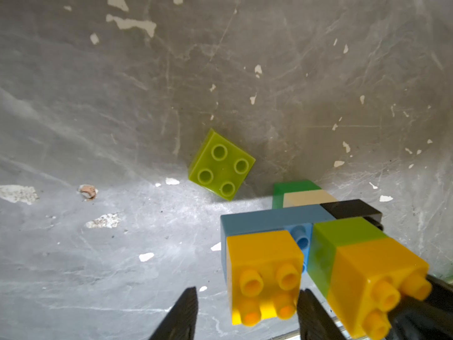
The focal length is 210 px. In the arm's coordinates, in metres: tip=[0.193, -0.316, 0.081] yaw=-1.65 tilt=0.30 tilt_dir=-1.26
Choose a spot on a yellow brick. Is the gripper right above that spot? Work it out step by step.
Yellow brick: pixel (264, 261)
Going straight down, the gripper lands at: (244, 302)
Error right in the image ≈ 0.008 m
Error up in the image ≈ 0.022 m
Image right, in the arm's axes = (cos(yaw), sin(yaw)) = (cos(-1.65), sin(-1.65)) = (-0.079, -0.997)
Image up, in the arm's axes = (-sin(yaw), cos(yaw)) = (0.997, -0.079)
Move = error right × image right + error up × image up = 0.008 × (-0.079, -0.997) + 0.022 × (0.997, -0.079) = (0.021, -0.010) m
Target = tip + move = (0.193, -0.316) + (0.021, -0.010) = (0.214, -0.326) m
Distance to move = √(0.021² + (-0.010)²) = 0.023 m
Lined up (within 0.02 m)? 0.023 ≥ 0.02, so no
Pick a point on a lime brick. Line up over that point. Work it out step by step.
Lime brick: pixel (220, 166)
Going straight down, the gripper lands at: (244, 302)
Error right in the image ≈ 0.000 m
Error up in the image ≈ 0.045 m
Image right, in the arm's axes = (cos(yaw), sin(yaw)) = (cos(-1.65), sin(-1.65)) = (-0.079, -0.997)
Image up, in the arm's axes = (-sin(yaw), cos(yaw)) = (0.997, -0.079)
Move = error right × image right + error up × image up = 0.000 × (-0.079, -0.997) + 0.045 × (0.997, -0.079) = (0.045, -0.004) m
Target = tip + move = (0.193, -0.316) + (0.045, -0.004) = (0.238, -0.320) m
Distance to move = √(0.045² + (-0.004)²) = 0.045 m
Lined up before the move (within 0.02 m)? 0.045 ≥ 0.02, so no
